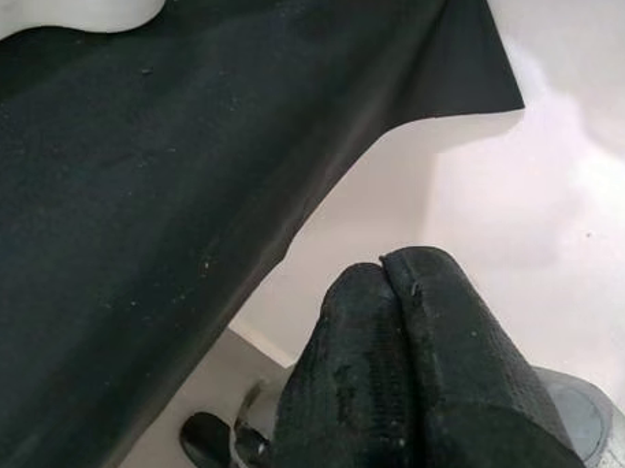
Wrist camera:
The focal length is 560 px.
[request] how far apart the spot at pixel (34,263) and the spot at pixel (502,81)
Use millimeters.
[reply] about 346 millimeters
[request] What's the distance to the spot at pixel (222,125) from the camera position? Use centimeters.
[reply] about 20.9 centimeters
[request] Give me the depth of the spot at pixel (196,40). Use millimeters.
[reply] about 223 millimeters
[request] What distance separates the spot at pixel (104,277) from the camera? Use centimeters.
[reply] about 16.6 centimeters
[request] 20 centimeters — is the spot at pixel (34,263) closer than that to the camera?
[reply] yes
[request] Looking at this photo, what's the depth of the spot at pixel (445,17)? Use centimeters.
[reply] about 36.1 centimeters
